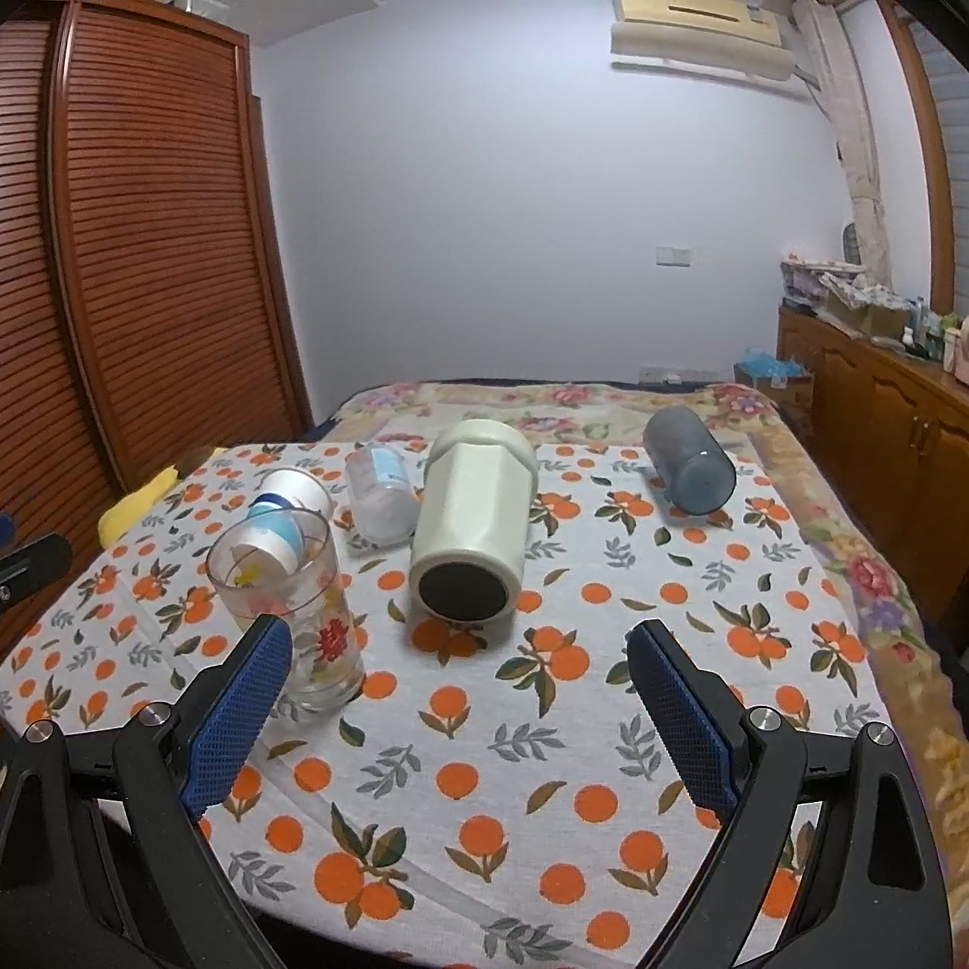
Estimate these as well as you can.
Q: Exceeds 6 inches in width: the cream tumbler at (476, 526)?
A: Nope
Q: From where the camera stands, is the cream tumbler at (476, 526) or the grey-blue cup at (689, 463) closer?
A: cream tumbler
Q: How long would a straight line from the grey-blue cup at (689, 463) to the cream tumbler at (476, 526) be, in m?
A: 0.201
